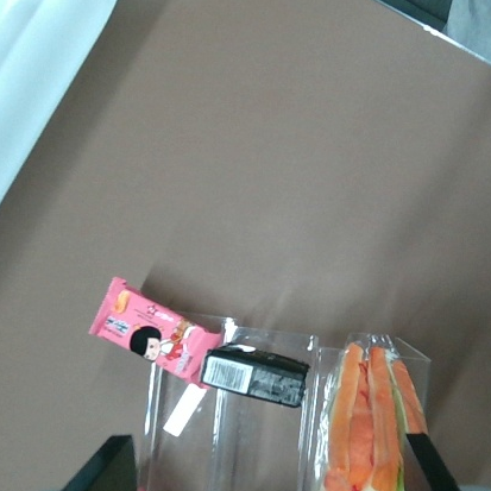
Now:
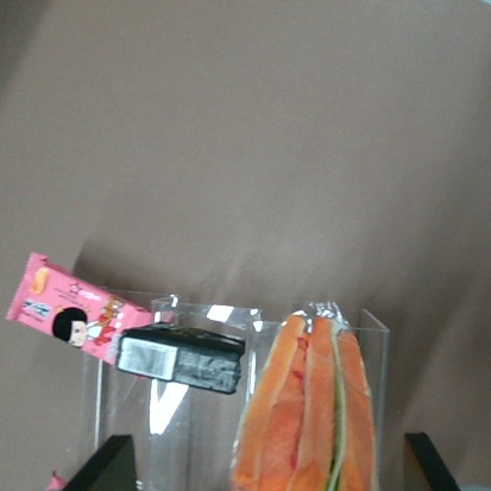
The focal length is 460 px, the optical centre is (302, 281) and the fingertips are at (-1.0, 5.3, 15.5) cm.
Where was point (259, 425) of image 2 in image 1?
[343, 431]
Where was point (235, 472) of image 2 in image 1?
[330, 465]
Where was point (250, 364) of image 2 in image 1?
[315, 383]
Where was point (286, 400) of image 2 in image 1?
[358, 413]
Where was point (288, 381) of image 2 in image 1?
[357, 398]
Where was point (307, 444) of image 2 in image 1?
[380, 447]
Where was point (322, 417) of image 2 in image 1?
[389, 428]
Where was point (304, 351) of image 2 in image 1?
[365, 374]
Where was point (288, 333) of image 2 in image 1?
[351, 359]
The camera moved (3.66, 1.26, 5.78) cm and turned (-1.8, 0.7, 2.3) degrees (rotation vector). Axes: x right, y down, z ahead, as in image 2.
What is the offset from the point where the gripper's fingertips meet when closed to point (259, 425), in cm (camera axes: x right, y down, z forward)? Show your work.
In image 1: (343, 431)
Lens distortion: small
With the camera's turn undone = (343, 431) rotated by (1.8, -0.7, -2.3) degrees = (343, 413)
Disparity in x = 343 - 259 = 84 px
Pixels from centre = 343 - 302 = 41 px
Depth = (focal length * move right - pixels from centre * move ahead) / disparity = (460 * 3.66 - 41 * 5.78) / 84 = (1683.6 - 236.98) / 84 = 1446.62 / 84 = 17.2 cm
Right of the camera = (x - centre x) * depth / focal length = (259 - 302) * 17.2 / 460 = -1.6 cm
Down from the camera = (y - centre y) * depth / focal length = (425 - 281) * 17.2 / 460 = 5.4 cm
Offset = (right, down, depth) - fingertips = (-1.6, 5.4, 17.2) - (-1.0, 5.3, 15.5) = (-0.6, 0.1, 1.7) cm
Between the fingers? no
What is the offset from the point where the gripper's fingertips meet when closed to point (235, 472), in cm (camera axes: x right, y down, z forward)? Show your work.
In image 1: (330, 465)
Lens distortion: small
With the camera's turn undone = (330, 465) rotated by (1.8, -0.7, -2.3) degrees = (331, 447)
Disparity in x = 331 - 235 = 96 px
Pixels from centre = 331 - 302 = 29 px
Depth = (focal length * move right - pixels from centre * move ahead) / disparity = (460 * 3.66 - 29 * 5.78) / 96 = (1683.6 - 167.62) / 96 = 1515.98 / 96 = 15.8 cm
Right of the camera = (x - centre x) * depth / focal length = (235 - 302) * 15.8 / 460 = -2.3 cm
Down from the camera = (y - centre y) * depth / focal length = (472 - 281) * 15.8 / 460 = 6.6 cm
Offset = (right, down, depth) - fingertips = (-2.3, 6.6, 15.8) - (-1.0, 5.3, 15.5) = (-1.3, 1.3, 0.3) cm
Between the fingers? maybe
